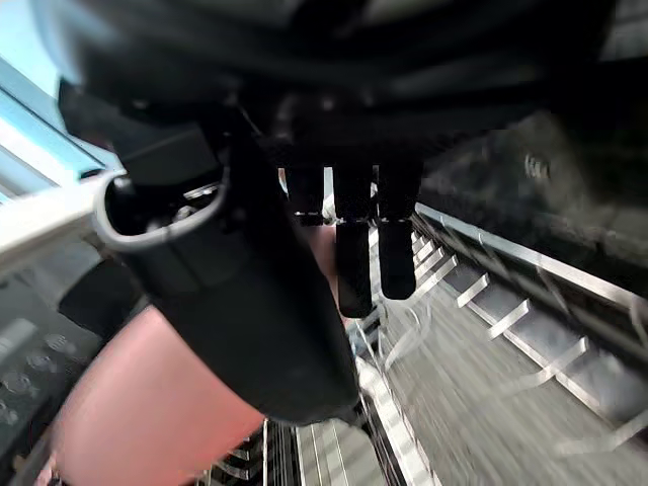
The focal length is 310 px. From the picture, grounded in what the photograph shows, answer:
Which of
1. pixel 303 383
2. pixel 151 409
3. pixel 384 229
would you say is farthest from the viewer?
pixel 384 229

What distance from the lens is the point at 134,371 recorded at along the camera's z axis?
0.091 m

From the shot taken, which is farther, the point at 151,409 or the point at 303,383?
the point at 151,409

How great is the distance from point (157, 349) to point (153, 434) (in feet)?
0.119

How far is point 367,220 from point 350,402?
0.069 m

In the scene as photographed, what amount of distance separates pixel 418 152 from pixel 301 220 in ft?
0.202

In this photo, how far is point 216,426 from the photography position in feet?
0.348

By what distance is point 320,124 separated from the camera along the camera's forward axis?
0.058 metres

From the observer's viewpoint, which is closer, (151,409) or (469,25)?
(469,25)

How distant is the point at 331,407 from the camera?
7.9cm

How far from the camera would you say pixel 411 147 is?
6.9 cm

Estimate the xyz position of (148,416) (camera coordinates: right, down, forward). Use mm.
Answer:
(-58, 55, 99)

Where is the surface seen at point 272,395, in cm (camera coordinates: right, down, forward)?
(-1.3, 3.6, 7.3)

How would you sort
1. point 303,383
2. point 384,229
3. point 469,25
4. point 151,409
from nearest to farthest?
1. point 469,25
2. point 303,383
3. point 151,409
4. point 384,229

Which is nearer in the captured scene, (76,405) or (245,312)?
(245,312)

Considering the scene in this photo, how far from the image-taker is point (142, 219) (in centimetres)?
5.4

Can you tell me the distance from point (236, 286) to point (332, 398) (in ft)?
0.136

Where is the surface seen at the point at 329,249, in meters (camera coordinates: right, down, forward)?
(0.000, 0.001, 0.121)

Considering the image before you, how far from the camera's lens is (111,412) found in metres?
0.097

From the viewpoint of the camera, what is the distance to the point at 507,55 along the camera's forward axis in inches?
1.88

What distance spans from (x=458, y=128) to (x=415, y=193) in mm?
59

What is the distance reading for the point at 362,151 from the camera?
0.073 meters

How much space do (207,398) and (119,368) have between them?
27 mm
